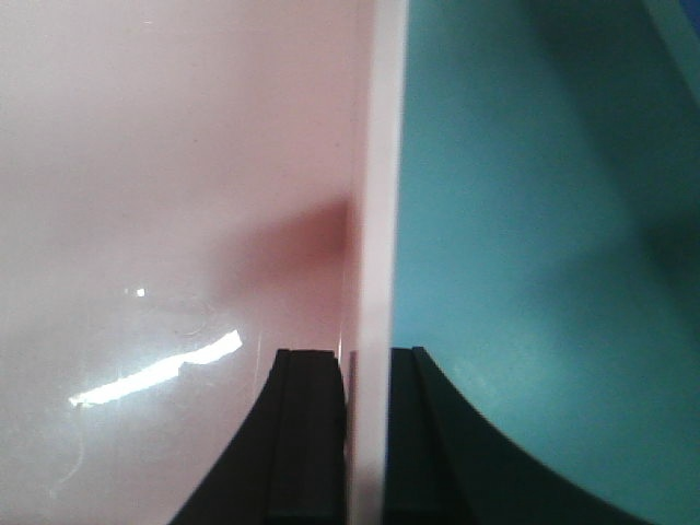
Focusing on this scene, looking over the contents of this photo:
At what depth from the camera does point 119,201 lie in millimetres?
178

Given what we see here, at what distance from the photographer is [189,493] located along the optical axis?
174mm

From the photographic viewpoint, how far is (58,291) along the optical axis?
17.6cm

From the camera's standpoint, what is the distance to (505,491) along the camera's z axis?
6.8 centimetres

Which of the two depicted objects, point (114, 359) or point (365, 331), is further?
point (114, 359)

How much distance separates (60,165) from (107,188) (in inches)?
0.65

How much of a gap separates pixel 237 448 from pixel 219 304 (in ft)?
0.33

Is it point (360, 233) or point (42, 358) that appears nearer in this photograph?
point (360, 233)

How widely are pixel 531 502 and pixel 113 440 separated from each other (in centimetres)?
14.8

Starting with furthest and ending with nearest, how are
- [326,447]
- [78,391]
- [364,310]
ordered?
[78,391] → [364,310] → [326,447]

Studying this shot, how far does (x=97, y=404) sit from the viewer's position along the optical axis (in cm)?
17.4

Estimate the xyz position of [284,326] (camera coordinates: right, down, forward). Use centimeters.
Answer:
(-2.1, 2.8, 18.1)

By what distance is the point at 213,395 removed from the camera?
17.7cm

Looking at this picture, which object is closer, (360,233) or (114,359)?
(360,233)

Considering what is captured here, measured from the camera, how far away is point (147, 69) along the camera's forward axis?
0.18 metres

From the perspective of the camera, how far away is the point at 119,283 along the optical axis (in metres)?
0.18

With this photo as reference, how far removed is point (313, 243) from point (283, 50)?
6.5 cm

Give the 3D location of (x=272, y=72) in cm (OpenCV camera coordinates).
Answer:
(-2.5, -5.7, 18.1)

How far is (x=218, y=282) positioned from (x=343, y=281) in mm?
42

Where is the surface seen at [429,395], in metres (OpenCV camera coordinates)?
(0.014, 0.026, 0.093)

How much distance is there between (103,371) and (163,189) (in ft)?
0.20

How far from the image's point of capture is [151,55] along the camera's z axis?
180 millimetres

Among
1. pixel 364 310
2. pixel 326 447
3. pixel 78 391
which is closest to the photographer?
pixel 326 447
